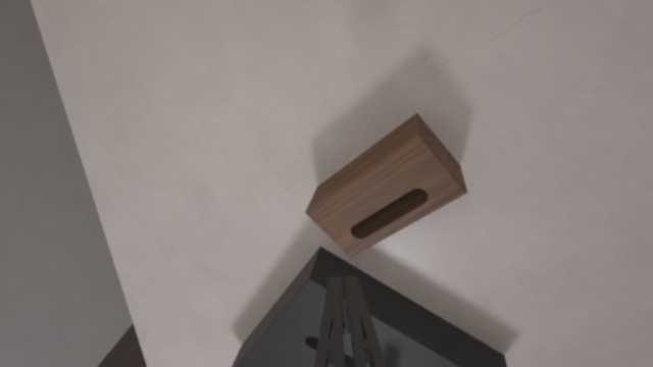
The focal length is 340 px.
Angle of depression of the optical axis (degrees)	57
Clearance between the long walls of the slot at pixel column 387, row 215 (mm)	9
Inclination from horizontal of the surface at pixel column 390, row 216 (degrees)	89
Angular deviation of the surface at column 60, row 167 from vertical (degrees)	0
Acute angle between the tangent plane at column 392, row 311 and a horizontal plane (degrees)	90
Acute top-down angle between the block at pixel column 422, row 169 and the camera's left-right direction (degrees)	44
